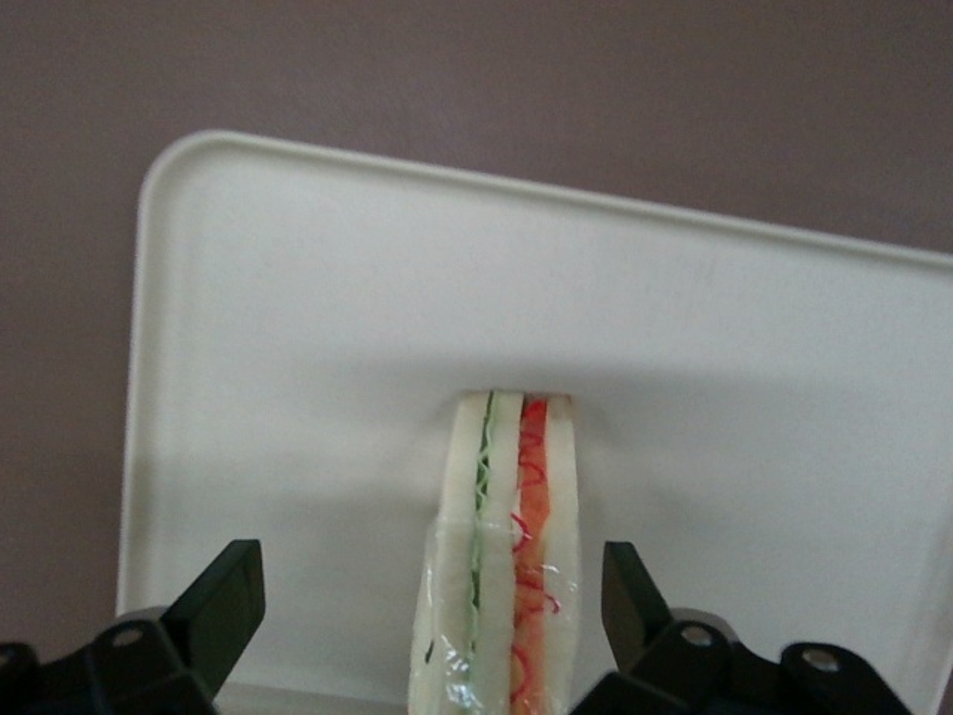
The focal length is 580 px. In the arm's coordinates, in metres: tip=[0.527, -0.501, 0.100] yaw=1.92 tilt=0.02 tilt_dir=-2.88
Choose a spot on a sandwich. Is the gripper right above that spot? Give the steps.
Sandwich: pixel (507, 566)
Going straight down, the gripper lands at: (442, 517)
Error right in the image ≈ 0.021 m
Error up in the image ≈ -0.012 m
Image right, in the arm's axes = (cos(yaw), sin(yaw)) = (cos(1.92), sin(1.92)) = (-0.342, 0.940)
Image up, in the arm's axes = (-sin(yaw), cos(yaw)) = (-0.940, -0.342)
Move = error right · image right + error up · image up = 0.021 · (-0.342, 0.940) + (-0.012) · (-0.940, -0.342) = (0.004, 0.024) m
Goal = tip + move = (0.527, -0.501) + (0.004, 0.024) = (0.531, -0.477) m
Length of the move = √(0.004² + 0.024²) = 0.024 m
Lined up (within 0.02 m)? 0.024 ≥ 0.02, so no
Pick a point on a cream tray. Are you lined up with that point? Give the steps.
Cream tray: pixel (298, 298)
Going straight down, the gripper lands at: (442, 517)
Error right in the image ≈ -0.062 m
Error up in the image ≈ 0.069 m
Image right, in the arm's axes = (cos(yaw), sin(yaw)) = (cos(1.92), sin(1.92)) = (-0.342, 0.940)
Image up, in the arm's axes = (-sin(yaw), cos(yaw)) = (-0.940, -0.342)
Move = error right · image right + error up · image up = -0.062 · (-0.342, 0.940) + 0.069 · (-0.940, -0.342) = (-0.044, -0.082) m
Goal = tip + move = (0.527, -0.501) + (-0.044, -0.082) = (0.483, -0.583) m
Length of the move = √((-0.044)² + (-0.082)²) = 0.093 m
Lined up (within 0.02 m)? 0.093 ≥ 0.02, so no
